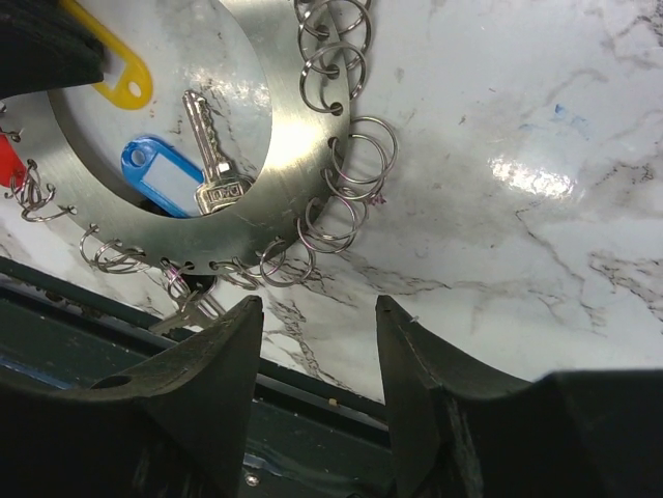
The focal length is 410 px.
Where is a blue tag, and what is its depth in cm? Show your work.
Location: (155, 170)
Opposite edges: (125, 147), (194, 197)
Size in pixels = √((194 − 125)² + (197 − 147)²) = 85 px
Real size ≈ 3.3 cm
Distance = focal length × real size ÷ size in pixels = 410 × 3.3 ÷ 85 = 15.9 cm
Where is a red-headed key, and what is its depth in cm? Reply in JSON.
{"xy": [12, 166], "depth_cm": 18.1}
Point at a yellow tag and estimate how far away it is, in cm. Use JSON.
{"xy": [137, 73], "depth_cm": 14.8}
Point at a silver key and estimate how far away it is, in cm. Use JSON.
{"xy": [224, 187], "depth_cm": 16.4}
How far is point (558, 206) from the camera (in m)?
0.139
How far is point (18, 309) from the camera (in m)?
0.246
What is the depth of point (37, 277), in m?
0.228
